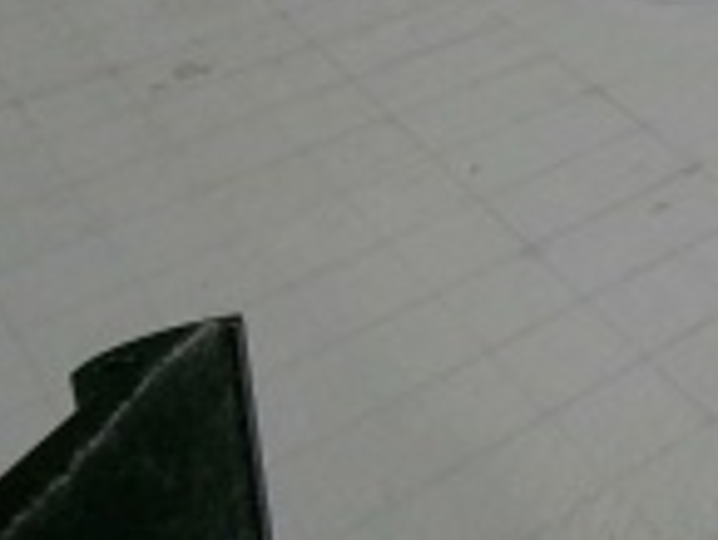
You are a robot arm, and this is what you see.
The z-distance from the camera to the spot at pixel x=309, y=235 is 24.3 centimetres.
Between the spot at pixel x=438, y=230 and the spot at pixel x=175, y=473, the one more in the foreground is the spot at pixel x=175, y=473.
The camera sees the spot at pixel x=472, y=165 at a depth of 25.4 centimetres.
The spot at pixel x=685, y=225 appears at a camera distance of 23.0 centimetres.
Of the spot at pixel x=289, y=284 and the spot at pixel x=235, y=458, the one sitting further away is the spot at pixel x=289, y=284.
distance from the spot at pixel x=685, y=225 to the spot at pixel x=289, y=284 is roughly 8.6 centimetres
